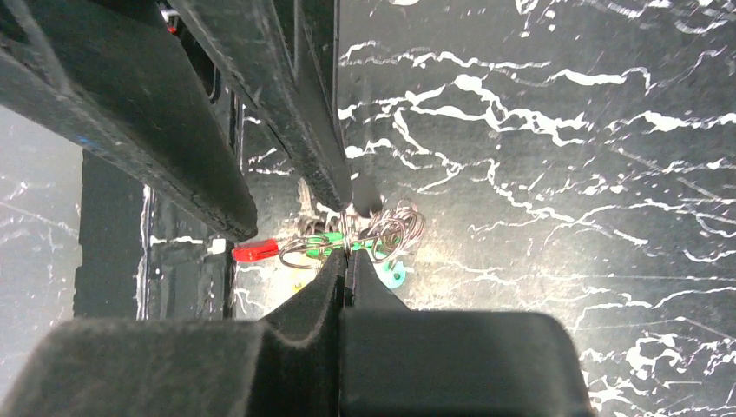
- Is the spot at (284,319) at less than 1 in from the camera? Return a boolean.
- False
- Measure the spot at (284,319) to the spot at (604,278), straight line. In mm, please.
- Approx. 299 mm
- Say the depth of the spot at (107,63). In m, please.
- Approx. 0.081 m
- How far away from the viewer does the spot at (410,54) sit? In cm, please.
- Approx. 30.9 cm
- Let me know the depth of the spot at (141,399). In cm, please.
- Approx. 2.9 cm
